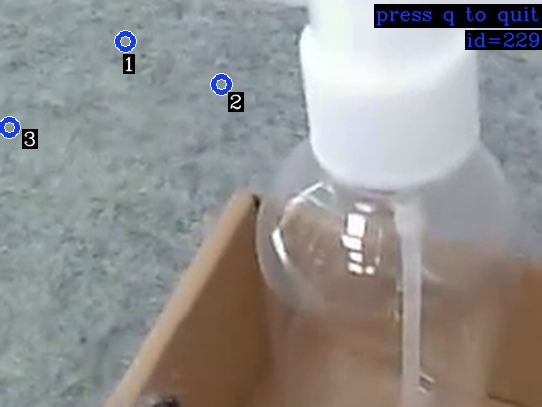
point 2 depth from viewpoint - 370mm
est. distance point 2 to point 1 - 50mm
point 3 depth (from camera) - 361mm
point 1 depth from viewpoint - 389mm
